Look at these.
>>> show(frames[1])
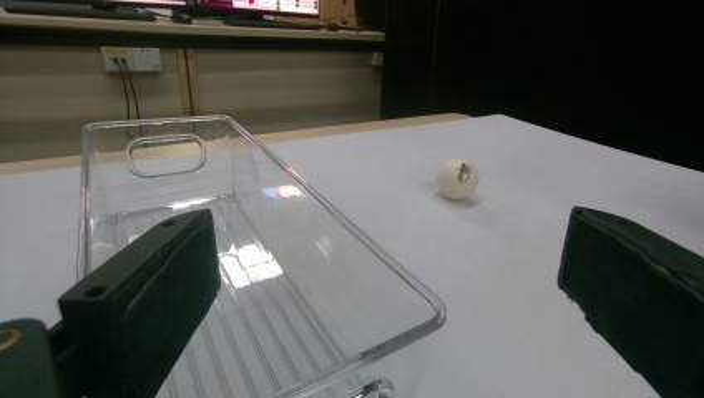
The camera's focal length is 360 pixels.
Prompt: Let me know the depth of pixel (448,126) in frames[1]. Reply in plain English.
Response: It's 58.9 centimetres away.

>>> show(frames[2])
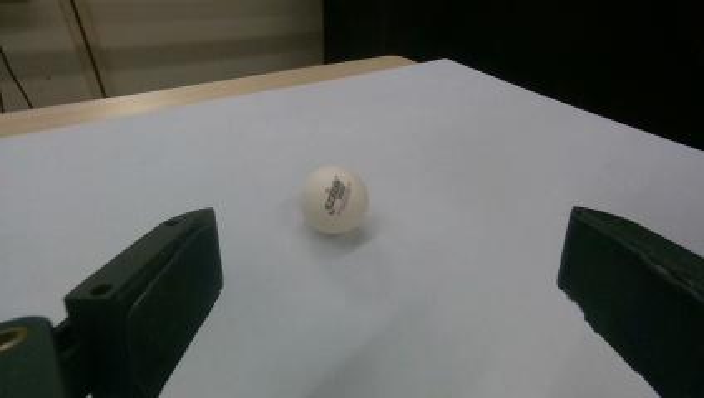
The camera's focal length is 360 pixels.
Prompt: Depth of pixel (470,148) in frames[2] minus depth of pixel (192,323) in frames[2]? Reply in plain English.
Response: Roughly 25.2 centimetres.

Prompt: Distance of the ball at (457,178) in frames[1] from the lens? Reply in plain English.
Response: 33.3 centimetres from the camera.

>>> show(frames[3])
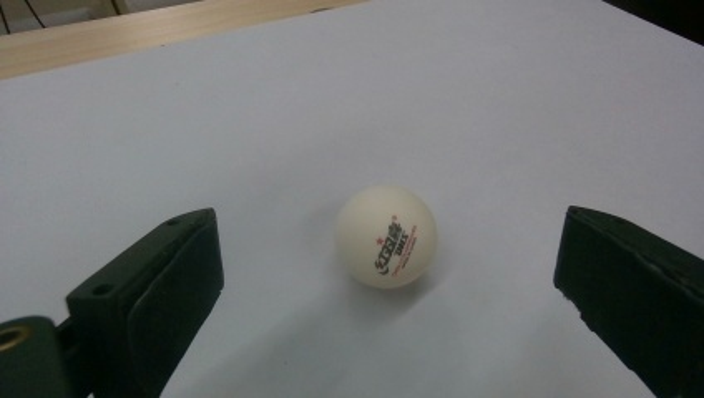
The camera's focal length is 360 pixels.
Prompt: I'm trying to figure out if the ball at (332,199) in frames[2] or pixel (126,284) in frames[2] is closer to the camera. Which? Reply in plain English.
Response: Looks like pixel (126,284) in frames[2].

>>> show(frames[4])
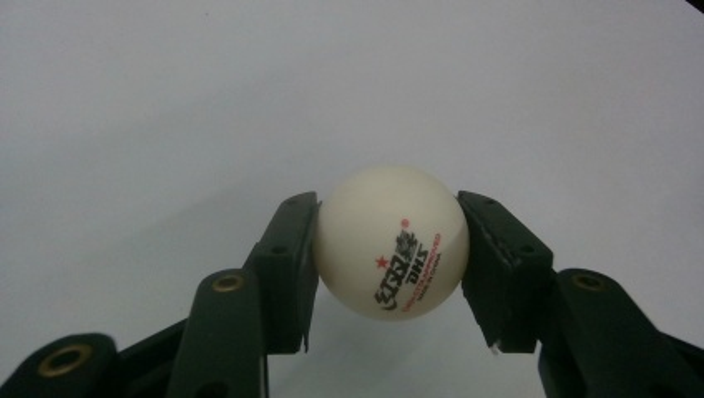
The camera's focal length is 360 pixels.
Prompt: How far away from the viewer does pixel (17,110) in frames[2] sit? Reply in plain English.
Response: The camera is 111.4 centimetres from pixel (17,110) in frames[2].

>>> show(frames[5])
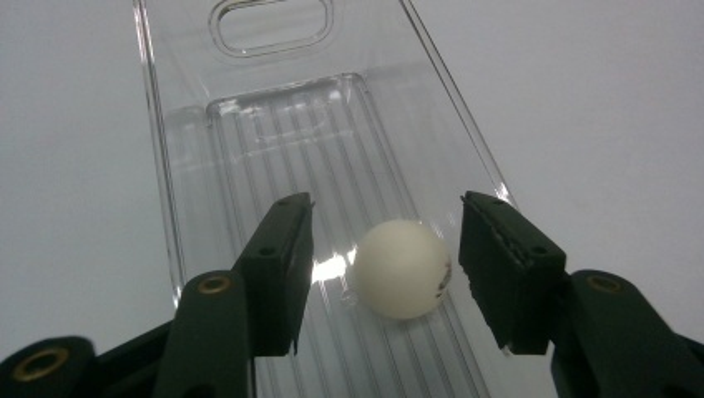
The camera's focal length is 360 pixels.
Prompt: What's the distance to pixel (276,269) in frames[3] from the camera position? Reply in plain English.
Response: Pixel (276,269) in frames[3] sits about 15.1 centimetres away.

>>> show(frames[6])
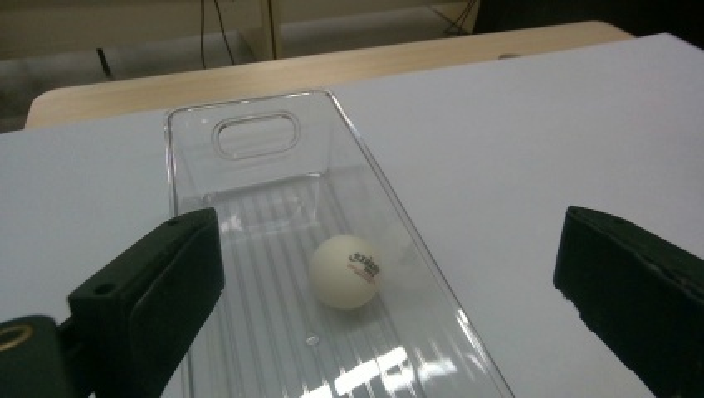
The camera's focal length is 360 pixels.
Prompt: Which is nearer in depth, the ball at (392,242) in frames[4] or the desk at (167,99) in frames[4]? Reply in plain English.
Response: It looks like the ball is nearer.

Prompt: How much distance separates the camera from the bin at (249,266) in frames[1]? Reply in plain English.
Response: Roughly 24.5 centimetres from the viewpoint.

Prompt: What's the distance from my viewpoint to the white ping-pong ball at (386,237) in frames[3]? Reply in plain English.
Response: Maybe 12.3 centimetres.

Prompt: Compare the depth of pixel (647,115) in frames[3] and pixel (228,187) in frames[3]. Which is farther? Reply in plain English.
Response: It's pixel (647,115) in frames[3].

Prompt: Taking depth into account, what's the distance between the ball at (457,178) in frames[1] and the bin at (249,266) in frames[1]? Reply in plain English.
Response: Best guess: 19.9 centimetres.

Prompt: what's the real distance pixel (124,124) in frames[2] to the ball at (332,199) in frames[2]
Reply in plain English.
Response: Approximately 21.5 centimetres.

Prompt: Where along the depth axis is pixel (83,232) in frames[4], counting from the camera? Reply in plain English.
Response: About 14.2 centimetres from the camera.

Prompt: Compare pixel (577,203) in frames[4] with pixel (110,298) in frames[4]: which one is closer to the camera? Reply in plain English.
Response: Pixel (110,298) in frames[4].

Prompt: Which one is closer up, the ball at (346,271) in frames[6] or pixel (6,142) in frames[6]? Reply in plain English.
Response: The ball at (346,271) in frames[6] is nearer the lens.

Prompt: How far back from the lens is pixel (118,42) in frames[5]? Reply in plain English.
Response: 21.6 centimetres from the camera.

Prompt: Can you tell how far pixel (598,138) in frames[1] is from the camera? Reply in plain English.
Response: Roughly 94.2 centimetres.

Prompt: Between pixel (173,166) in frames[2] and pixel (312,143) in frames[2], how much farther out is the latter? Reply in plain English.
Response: 4.5 centimetres more distance.

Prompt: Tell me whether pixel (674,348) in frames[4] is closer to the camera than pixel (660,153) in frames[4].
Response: yes

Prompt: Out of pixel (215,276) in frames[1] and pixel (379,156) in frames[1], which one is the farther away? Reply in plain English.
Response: The farther one is pixel (379,156) in frames[1].

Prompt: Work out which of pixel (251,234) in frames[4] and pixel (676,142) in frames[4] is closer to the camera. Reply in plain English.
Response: I'd say pixel (251,234) in frames[4].

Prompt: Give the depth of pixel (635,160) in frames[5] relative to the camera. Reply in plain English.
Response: Maybe 20.4 centimetres.

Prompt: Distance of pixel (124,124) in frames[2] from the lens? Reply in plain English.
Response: 29.5 centimetres from the camera.

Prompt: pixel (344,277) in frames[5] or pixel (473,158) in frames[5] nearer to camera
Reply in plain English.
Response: Closer: pixel (344,277) in frames[5]

